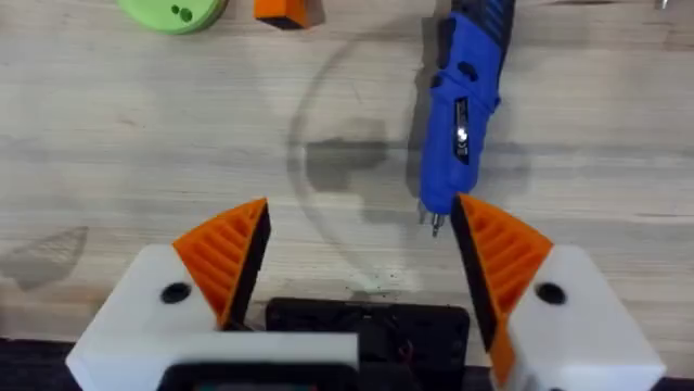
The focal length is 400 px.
Is the point at column 461, row 134 further back in the scene than the point at column 393, row 225?
Answer: no
Camera distance of the blue screwdriver at column 461, row 109? Answer in inches.
Answer: 11.5 inches
What depth would a depth sensor at the camera report for the point at column 599, row 143? Answer in inches.
Answer: 13.3 inches
So is the point at column 347, row 15 further from the camera than 5 inches, would you say?
Answer: yes
need distance the blue screwdriver at column 461, row 109 to the point at column 660, row 246
Answer in inches.
Answer: 9.5 inches
How far into the scene is the point at column 544, row 98, counting from the camera? Answer in inches.
Answer: 13.0 inches
